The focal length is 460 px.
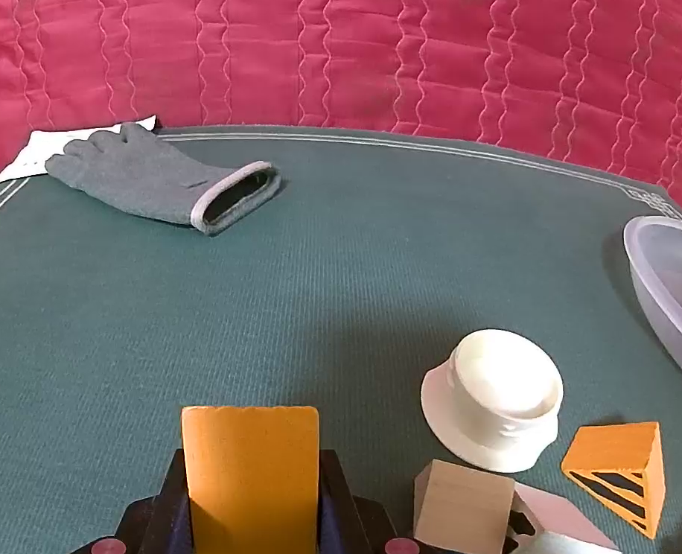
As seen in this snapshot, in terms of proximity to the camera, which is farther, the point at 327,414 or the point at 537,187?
the point at 537,187

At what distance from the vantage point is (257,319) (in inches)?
8.42

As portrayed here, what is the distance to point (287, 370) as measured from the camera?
19.0cm

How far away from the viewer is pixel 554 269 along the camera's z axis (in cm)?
28.7

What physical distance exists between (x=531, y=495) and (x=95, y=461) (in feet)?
0.513

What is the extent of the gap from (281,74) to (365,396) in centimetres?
35.8

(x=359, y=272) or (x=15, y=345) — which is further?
(x=359, y=272)

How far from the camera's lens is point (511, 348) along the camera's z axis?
0.605ft

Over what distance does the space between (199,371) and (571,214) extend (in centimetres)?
33.8

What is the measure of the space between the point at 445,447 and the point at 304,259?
134 millimetres

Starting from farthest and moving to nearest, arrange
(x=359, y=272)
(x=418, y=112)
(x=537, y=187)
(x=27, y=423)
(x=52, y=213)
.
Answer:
(x=418, y=112), (x=537, y=187), (x=52, y=213), (x=359, y=272), (x=27, y=423)

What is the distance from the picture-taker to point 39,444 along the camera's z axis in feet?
0.458

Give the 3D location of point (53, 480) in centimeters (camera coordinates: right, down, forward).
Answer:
(-10.2, 7.2, 12.9)

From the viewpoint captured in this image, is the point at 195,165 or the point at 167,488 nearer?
the point at 167,488

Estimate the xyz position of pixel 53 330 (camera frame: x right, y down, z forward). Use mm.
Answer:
(-140, 23, 191)

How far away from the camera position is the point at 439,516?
0.120 m

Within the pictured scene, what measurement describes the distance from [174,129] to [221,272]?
10.23 inches

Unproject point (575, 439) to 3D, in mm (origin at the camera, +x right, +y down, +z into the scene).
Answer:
(107, 66, 174)

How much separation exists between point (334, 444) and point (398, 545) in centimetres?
8.9

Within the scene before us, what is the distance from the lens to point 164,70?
1.331 ft

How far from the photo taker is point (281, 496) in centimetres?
8.9

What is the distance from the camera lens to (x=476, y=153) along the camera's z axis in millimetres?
452

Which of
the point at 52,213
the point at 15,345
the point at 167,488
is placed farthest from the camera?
the point at 52,213
